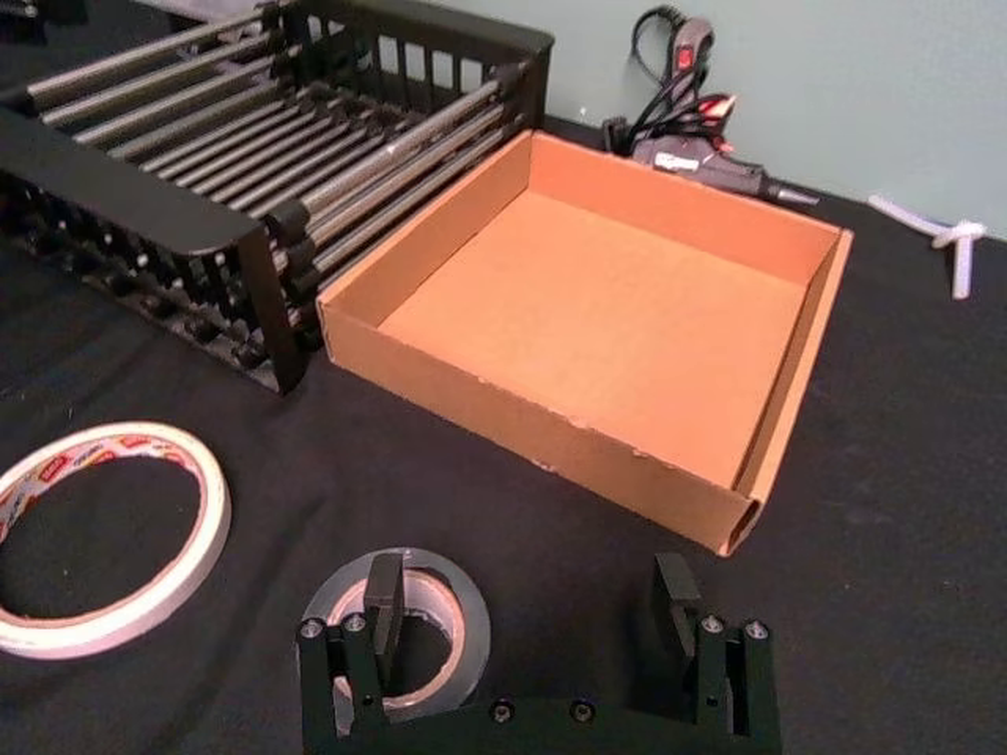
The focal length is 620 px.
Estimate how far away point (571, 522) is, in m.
0.249
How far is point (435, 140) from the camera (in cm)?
33.1
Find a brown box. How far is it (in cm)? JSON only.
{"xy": [609, 315], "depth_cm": 33.4}
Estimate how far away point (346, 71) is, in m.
0.460
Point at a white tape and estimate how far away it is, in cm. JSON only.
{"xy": [114, 625], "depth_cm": 20.5}
